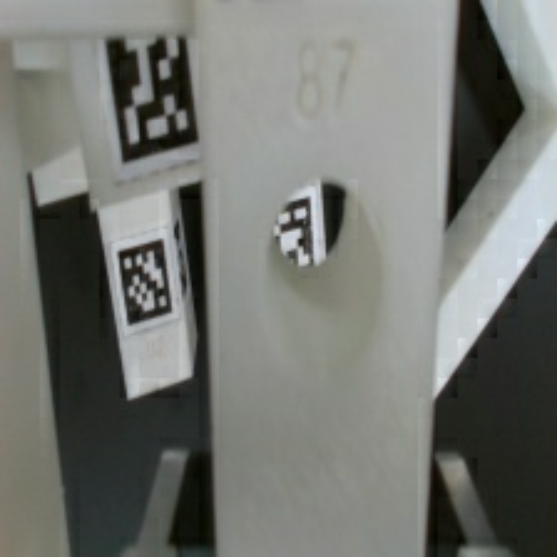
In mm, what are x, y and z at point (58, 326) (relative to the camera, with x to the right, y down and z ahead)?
(-119, 16, 210)

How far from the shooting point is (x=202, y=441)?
224mm

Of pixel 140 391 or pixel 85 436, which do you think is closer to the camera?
pixel 140 391

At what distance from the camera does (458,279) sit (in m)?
0.19

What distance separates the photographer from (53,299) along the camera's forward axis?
0.21 metres

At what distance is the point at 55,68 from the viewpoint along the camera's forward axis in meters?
0.12

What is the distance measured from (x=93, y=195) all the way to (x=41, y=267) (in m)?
0.13

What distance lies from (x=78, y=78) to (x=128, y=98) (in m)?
0.01

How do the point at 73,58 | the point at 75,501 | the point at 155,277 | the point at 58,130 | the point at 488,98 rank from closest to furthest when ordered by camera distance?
1. the point at 73,58
2. the point at 58,130
3. the point at 155,277
4. the point at 488,98
5. the point at 75,501

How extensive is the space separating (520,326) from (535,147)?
65mm

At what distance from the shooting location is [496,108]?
20.2 cm

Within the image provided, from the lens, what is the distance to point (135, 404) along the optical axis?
0.719 ft

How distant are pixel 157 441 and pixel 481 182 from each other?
0.631ft

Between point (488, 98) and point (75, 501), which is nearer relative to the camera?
point (488, 98)

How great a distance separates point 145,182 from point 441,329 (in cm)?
14.4

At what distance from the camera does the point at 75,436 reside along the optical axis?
0.22 meters

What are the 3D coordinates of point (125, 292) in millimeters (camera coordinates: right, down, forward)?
(-71, 5, 178)

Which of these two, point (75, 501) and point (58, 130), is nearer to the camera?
point (58, 130)

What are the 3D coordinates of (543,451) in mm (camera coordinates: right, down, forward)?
(156, 59, 235)

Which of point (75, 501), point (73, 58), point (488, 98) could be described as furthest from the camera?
point (75, 501)

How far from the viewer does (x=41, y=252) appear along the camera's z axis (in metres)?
0.20

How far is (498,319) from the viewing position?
221 millimetres

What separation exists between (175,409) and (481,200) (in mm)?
174
